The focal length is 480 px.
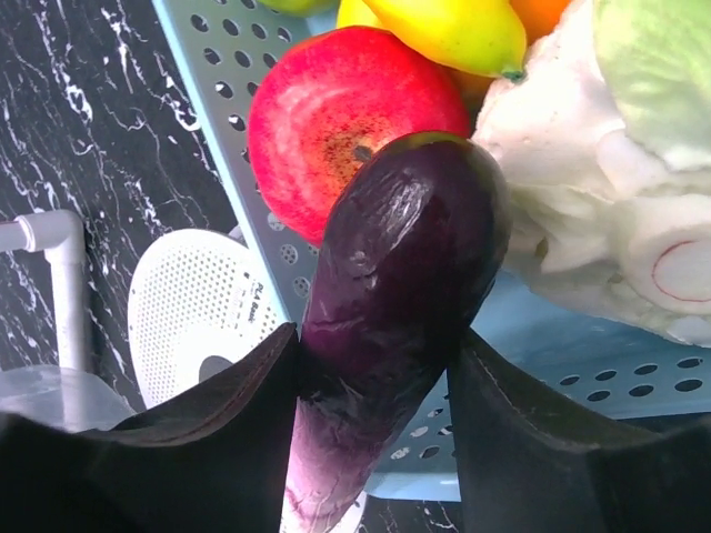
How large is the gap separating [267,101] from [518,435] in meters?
0.123

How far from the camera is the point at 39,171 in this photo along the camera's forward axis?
50.6cm

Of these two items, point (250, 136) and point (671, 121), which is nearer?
point (671, 121)

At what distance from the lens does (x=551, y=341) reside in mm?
209

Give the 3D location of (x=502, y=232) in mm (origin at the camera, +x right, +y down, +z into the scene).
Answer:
(32, -7, 104)

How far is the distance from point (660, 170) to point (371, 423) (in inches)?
3.77

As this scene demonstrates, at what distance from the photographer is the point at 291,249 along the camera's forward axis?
0.206 m

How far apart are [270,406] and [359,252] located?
38mm

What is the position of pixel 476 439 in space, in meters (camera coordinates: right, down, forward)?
(0.026, 0.037, 0.100)

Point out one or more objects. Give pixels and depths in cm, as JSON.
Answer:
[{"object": "red apple", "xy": [342, 106], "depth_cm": 14.2}, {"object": "toy cabbage", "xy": [709, 168], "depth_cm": 10.0}, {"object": "purple eggplant", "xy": [399, 267], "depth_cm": 10.0}]

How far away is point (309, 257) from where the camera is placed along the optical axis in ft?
0.691

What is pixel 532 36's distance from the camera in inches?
4.92

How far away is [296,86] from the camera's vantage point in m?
0.145

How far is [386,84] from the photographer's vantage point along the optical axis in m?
0.138

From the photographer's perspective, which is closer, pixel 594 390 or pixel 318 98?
pixel 318 98

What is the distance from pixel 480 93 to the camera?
0.145 m

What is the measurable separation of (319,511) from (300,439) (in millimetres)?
37
